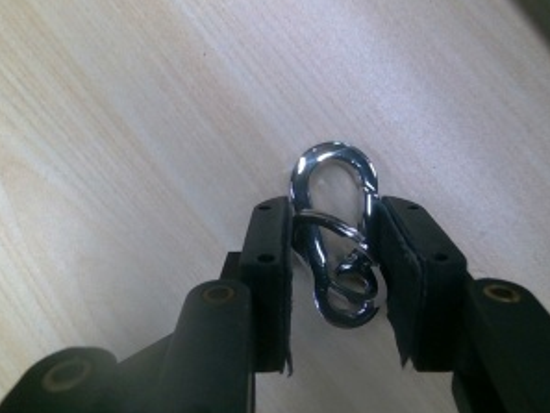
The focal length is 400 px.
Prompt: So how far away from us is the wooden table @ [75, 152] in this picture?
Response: 12.1 centimeters

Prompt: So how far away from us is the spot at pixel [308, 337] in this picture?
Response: 11.5 centimeters

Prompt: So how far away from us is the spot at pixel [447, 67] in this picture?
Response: 10.5 centimeters

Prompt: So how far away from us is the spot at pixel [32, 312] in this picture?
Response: 12.6 centimeters

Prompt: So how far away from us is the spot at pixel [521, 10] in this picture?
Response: 10.1 centimeters

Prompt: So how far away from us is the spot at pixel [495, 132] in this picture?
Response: 10.4 centimeters

